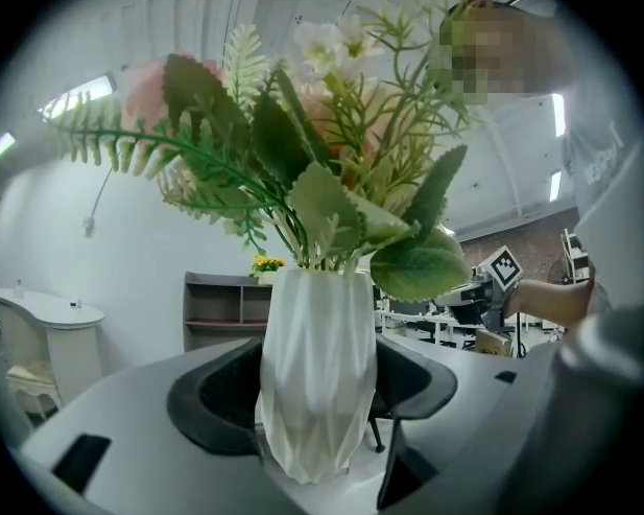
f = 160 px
the surface at (423,319) range from camera:
2077 mm
the surface at (230,294) camera range:
849 mm
the surface at (238,335) / the surface at (409,313) distance:
2640 mm
3D distance between the surface at (423,319) and the surface at (405,319):
431 mm
farther from viewpoint the surface at (257,299) vs the surface at (409,313):
the surface at (409,313)
real distance the surface at (257,299) to the surface at (186,220):
687 mm
